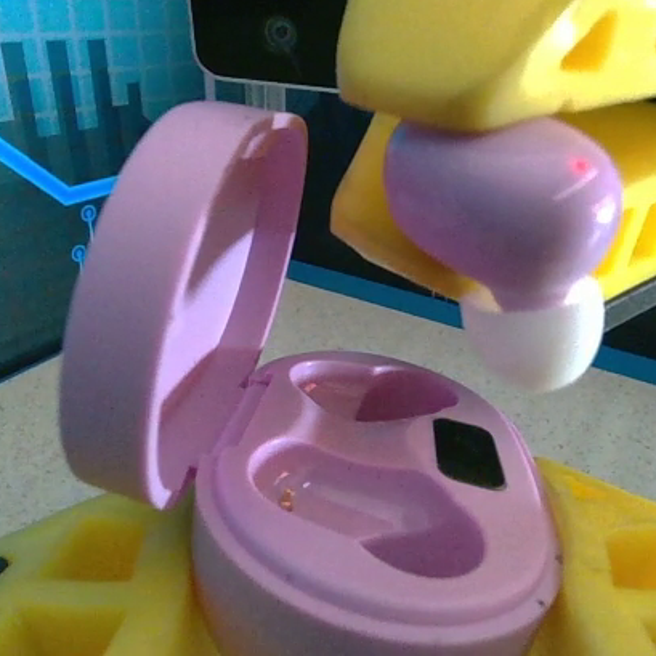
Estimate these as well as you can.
Estimate how far from the lens the pink charging case is. No need to be exact. about 0.06 m
From this photo, how wide is the purple earbud? No need to be exact. about 0.02 m
